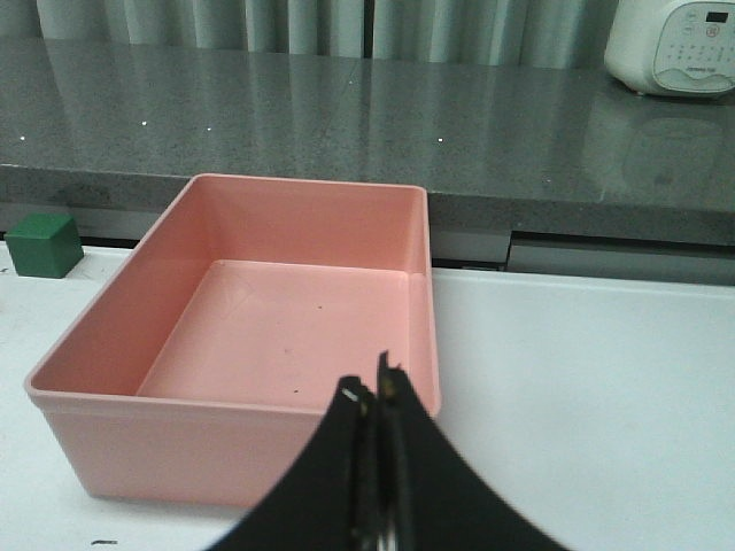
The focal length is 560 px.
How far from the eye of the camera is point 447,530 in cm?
6.4

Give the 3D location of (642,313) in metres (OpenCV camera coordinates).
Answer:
(0.282, 0.052, 0.577)

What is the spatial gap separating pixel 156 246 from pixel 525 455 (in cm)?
34.1

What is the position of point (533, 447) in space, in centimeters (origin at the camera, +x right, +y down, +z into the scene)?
(12.8, 13.9, 42.8)

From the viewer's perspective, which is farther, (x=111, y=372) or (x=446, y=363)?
(x=446, y=363)

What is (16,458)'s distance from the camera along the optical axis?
1.330 feet

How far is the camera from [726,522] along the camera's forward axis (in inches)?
14.94

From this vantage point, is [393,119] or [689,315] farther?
[393,119]

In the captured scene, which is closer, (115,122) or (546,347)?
(546,347)

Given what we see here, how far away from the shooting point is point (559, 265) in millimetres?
636

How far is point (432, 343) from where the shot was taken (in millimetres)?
366

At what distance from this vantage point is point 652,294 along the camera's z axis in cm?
60.8

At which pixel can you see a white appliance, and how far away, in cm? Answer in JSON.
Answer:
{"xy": [678, 47], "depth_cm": 85.0}

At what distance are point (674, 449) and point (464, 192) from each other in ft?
0.986

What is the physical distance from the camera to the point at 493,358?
0.511m

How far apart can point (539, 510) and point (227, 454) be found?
0.210 meters

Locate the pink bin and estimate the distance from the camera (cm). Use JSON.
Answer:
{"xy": [69, 396], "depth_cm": 32.0}

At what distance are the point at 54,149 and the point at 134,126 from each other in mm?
107

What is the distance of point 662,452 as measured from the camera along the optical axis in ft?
1.405
